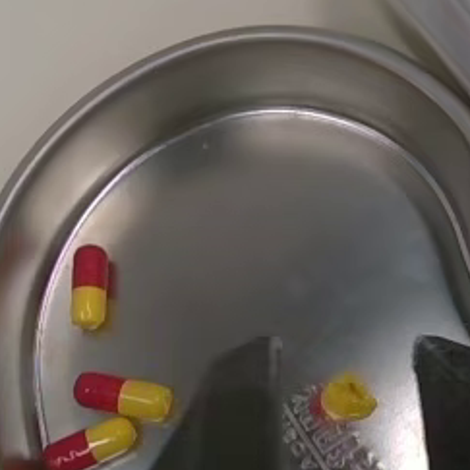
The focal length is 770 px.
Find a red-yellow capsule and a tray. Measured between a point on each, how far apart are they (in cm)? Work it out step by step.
Red-yellow capsule: pixel (99, 443), depth ~ 15.0 cm
Tray: pixel (289, 184), depth ~ 17.0 cm
Gap in the image plane ~ 6.5 cm
Depth gap = 17.0 - 15.0 = 2.0 cm
Total distance = sqrt(gap in the image plane**2 + depth gap**2) = sqrt(6.5**2 + 2.0**2) = 6.8 cm
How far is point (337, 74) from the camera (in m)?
0.166
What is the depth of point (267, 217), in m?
0.168
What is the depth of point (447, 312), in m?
0.158
